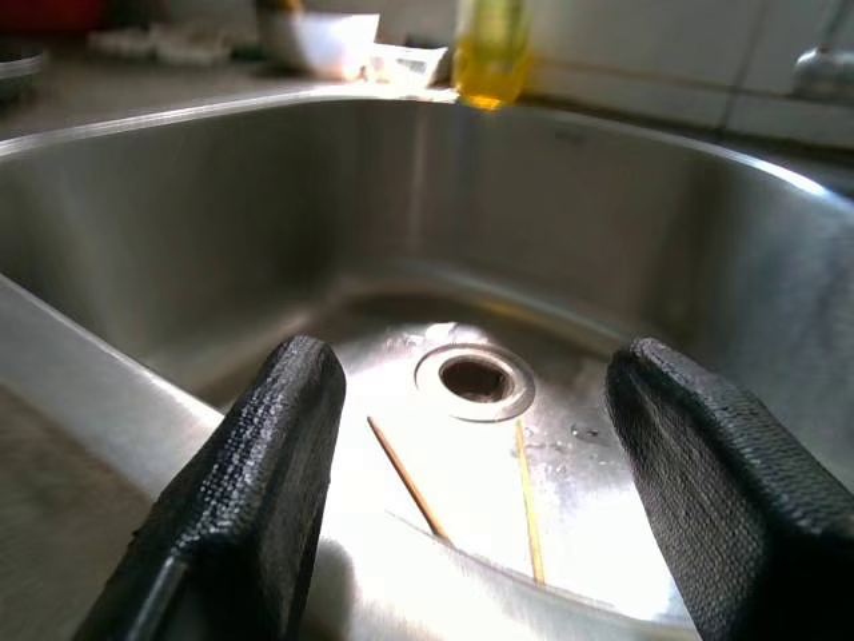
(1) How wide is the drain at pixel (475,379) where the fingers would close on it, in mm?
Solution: 103 mm
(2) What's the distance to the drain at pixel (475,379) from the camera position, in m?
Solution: 0.478 m
